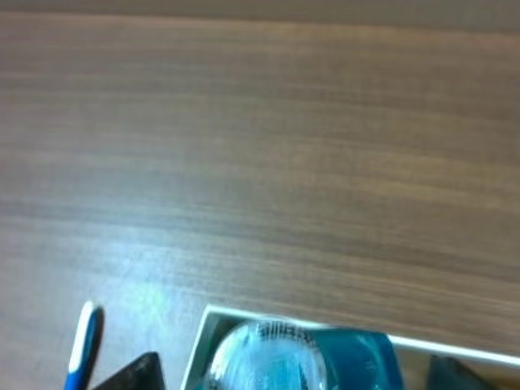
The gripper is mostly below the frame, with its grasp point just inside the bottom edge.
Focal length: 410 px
Aligning the fingers with the bottle at (298, 381), as seen in the wrist camera, takes a vertical move of 6 mm down.
To reach the toothbrush at (85, 351), the hand has to go left.
Moving straight along its axis, the tool tip reaches the level of the toothbrush at (85, 351) after 151 mm.
